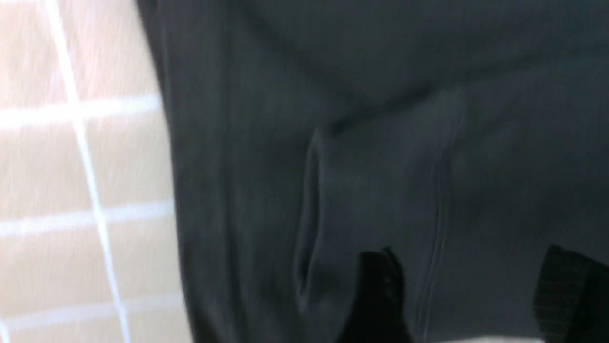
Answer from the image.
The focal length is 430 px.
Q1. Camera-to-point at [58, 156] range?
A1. 16.6 cm

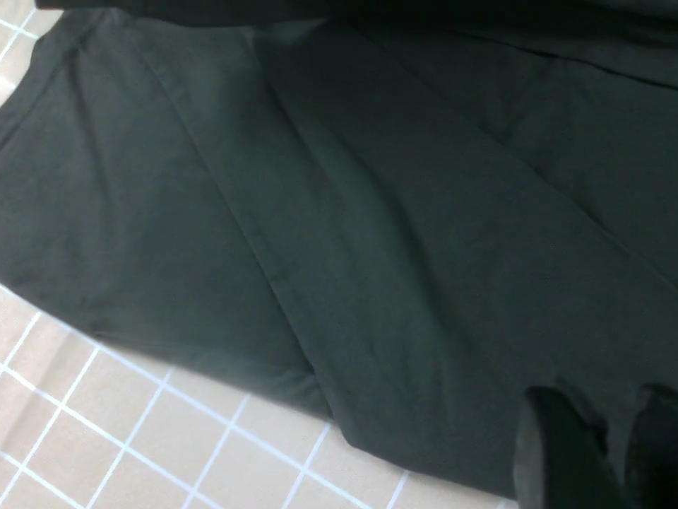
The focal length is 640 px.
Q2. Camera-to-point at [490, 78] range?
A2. 39.0 cm

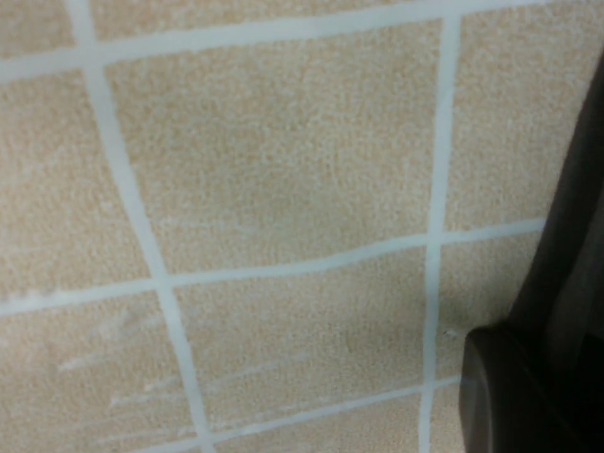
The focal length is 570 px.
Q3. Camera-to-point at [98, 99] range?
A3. 7.7 cm

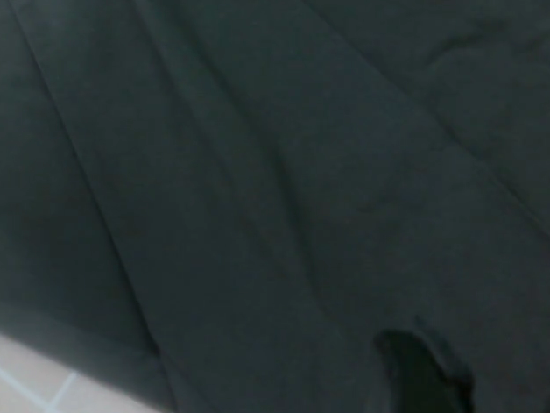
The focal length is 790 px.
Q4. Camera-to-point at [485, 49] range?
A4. 39.7 cm

